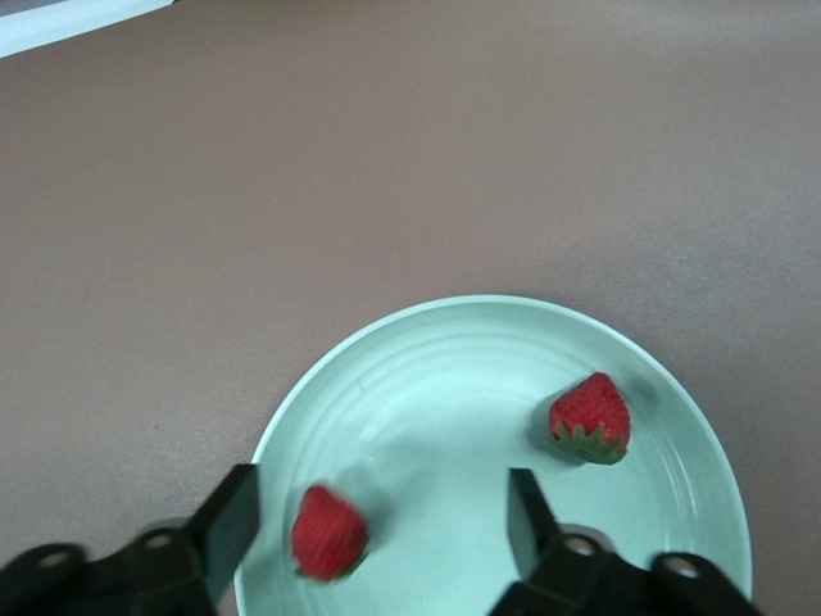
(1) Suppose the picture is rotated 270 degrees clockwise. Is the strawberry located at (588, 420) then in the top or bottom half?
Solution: Top.
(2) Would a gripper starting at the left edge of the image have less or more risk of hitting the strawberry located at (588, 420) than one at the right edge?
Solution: Less.
